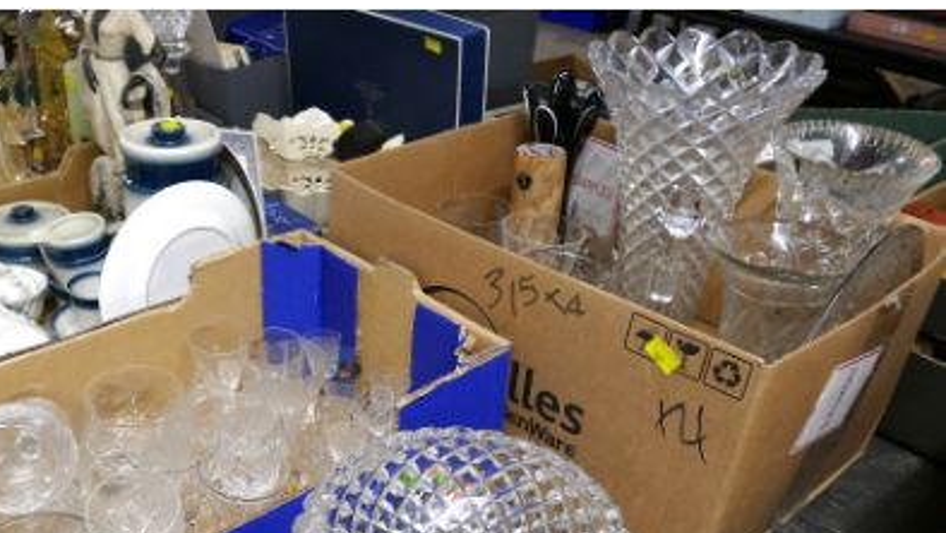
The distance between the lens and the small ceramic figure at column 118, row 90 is 1.40 metres.
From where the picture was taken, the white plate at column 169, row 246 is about 1.26 metres away.
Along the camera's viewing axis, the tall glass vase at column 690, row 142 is 1.20 metres out.
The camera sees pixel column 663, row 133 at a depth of 1.20 metres.
